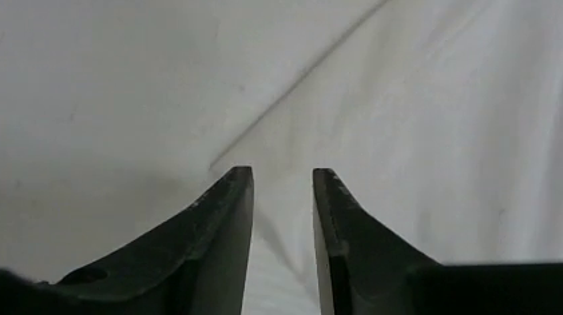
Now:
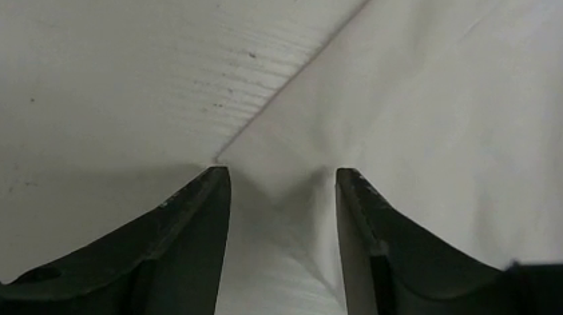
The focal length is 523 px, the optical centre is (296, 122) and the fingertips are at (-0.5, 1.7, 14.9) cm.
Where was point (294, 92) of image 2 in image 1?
[273, 119]
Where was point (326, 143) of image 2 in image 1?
[298, 161]
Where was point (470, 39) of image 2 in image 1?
[413, 81]
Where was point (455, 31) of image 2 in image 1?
[401, 74]
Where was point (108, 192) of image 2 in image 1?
[124, 195]
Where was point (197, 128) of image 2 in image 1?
[195, 145]
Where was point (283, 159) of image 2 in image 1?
[263, 172]
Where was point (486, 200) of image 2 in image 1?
[425, 211]
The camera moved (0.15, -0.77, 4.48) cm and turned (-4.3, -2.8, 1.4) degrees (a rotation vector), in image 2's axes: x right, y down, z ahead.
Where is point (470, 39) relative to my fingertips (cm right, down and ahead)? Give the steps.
Same point in image 1: (413, 81)
Lens distortion: small
Without the rotation = (413, 81) rotated by (4.3, 2.8, -1.4) degrees = (440, 37)
Parallax in x = 440 − 470 = -30 px
Pixels from centre = 440 − 296 = 144 px
Depth = (focal length × move right − pixels from centre × move ahead) / parallax = (523 × 0.15 − 144 × 4.48) / (-30) = (78.45 − 645.12) / (-30) = -566.67 / (-30) = 18.9 cm
Right of the camera = (x − centre x) × depth / focal length = (470 − 296) × 18.9 / 523 = 6.3 cm
Down from the camera = (y − centre y) × depth / focal length = (39 − 122) × 18.9 / 523 = -3.0 cm
Offset = (right, down, depth) − fingertips = (6.3, -3.0, 18.9) − (-0.5, 1.7, 14.9) = (6.8, -4.7, 4.0) cm
Between the fingers? no
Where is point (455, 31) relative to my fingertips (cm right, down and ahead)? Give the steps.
Same point in image 1: (401, 74)
Lens distortion: small
Without the rotation = (401, 74) rotated by (4.3, 2.8, -1.4) degrees = (427, 30)
Parallax in x = 427 − 455 = -28 px
Pixels from centre = 427 − 296 = 131 px
Depth = (focal length × move right − pixels from centre × move ahead) / parallax = (523 × 0.15 − 131 × 4.48) / (-28) = (78.45 − 586.88) / (-28) = -508.43 / (-28) = 18.2 cm
Right of the camera = (x − centre x) × depth / focal length = (455 − 296) × 18.2 / 523 = 5.5 cm
Down from the camera = (y − centre y) × depth / focal length = (31 − 122) × 18.2 / 523 = -3.2 cm
Offset = (right, down, depth) − fingertips = (5.5, -3.2, 18.2) − (-0.5, 1.7, 14.9) = (6.0, -4.9, 3.3) cm
Between the fingers? no
